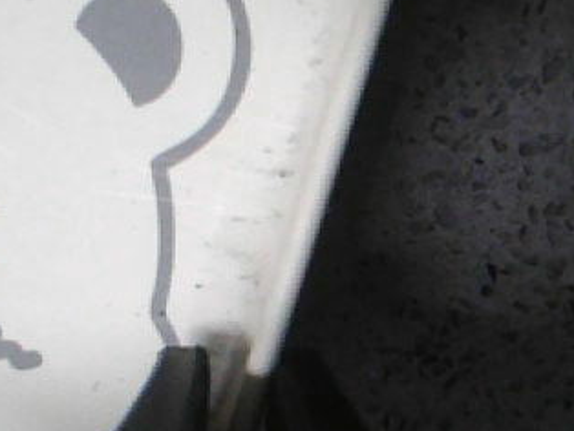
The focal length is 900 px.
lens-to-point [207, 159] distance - 138 millimetres
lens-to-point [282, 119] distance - 135 millimetres
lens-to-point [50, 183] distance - 143 millimetres
